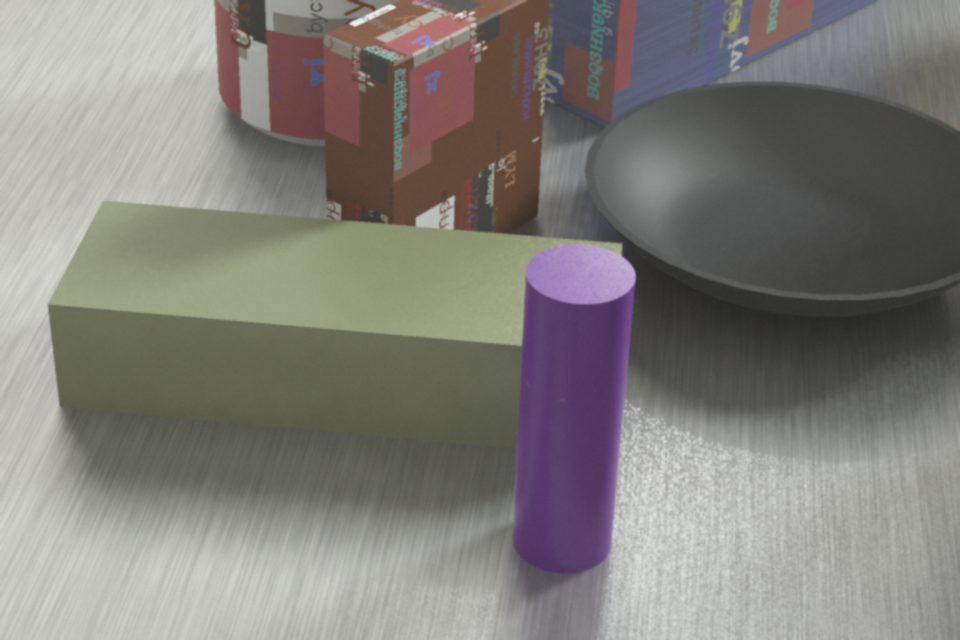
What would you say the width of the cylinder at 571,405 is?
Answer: 2.6 centimetres
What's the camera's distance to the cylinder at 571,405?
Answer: 47.7 centimetres
